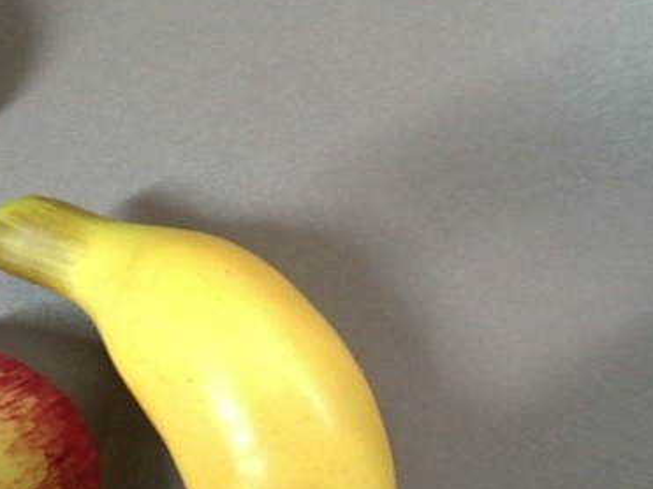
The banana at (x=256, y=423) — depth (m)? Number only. 0.113
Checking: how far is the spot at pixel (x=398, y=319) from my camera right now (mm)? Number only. 165
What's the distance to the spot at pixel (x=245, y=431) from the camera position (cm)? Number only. 11.3
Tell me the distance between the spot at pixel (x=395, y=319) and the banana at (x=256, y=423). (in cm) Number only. 6.1
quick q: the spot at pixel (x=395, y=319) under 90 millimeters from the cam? no
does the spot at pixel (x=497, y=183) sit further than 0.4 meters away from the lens no
